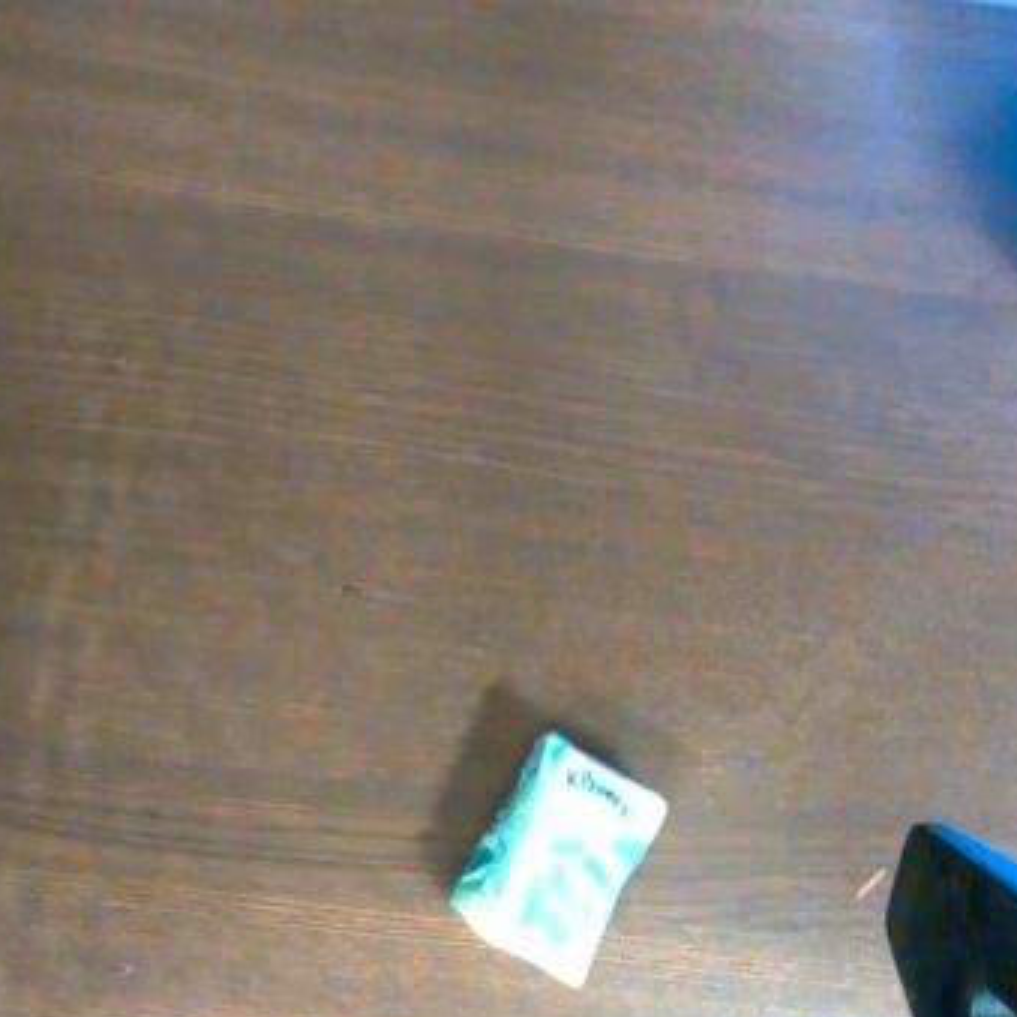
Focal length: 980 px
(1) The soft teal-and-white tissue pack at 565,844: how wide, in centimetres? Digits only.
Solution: 5.0
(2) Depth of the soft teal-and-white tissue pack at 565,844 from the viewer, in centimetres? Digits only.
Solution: 35.6
